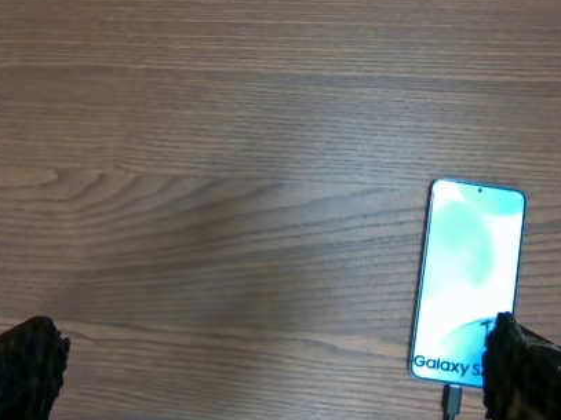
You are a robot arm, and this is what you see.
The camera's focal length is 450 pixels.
Question: Let me know the length of the phone. Round it.
Answer: 16 cm.

Question: How wide should I open the fingers to get around the phone? Round it.
Answer: 8 cm.

